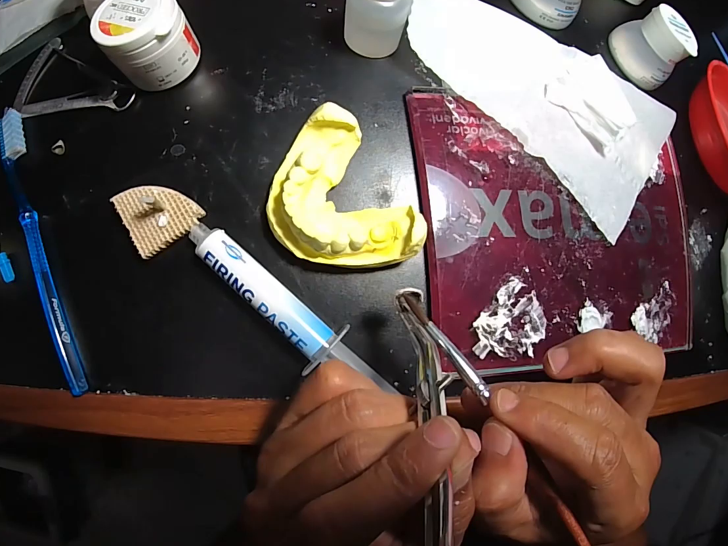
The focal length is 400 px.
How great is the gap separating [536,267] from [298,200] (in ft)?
0.398

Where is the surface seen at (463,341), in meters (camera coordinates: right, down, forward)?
(0.049, 0.032, 0.189)

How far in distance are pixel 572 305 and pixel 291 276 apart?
148 mm

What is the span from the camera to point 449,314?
18.9 centimetres

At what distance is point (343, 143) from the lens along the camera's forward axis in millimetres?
187

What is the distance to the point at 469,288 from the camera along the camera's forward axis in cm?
19.0

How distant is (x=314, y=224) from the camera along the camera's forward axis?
0.184 metres

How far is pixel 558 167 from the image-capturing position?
19.3cm

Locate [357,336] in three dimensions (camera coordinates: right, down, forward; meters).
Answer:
(-0.003, 0.030, 0.193)

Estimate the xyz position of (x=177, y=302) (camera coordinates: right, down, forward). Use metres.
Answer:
(-0.091, 0.013, 0.182)

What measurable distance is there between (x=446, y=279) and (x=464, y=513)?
0.352ft

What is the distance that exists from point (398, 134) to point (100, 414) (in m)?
0.218

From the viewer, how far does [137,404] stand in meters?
0.175

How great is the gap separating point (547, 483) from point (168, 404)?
0.180 metres

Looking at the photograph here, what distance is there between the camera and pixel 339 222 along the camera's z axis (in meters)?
0.190

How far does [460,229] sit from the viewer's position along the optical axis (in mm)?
191

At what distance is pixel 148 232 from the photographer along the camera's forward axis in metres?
0.175

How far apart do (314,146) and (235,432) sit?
0.145 metres
